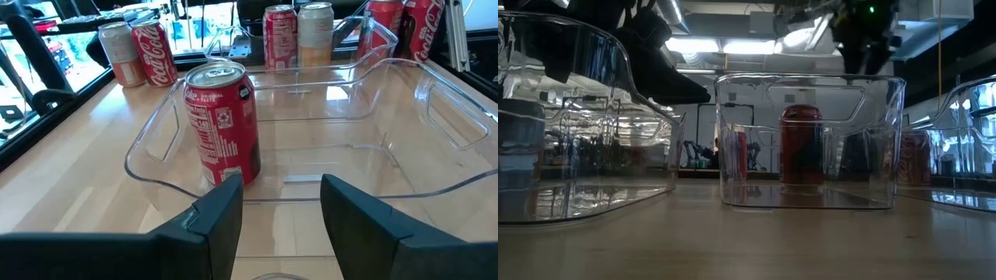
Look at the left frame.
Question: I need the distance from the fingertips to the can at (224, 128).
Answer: around 12.1 cm

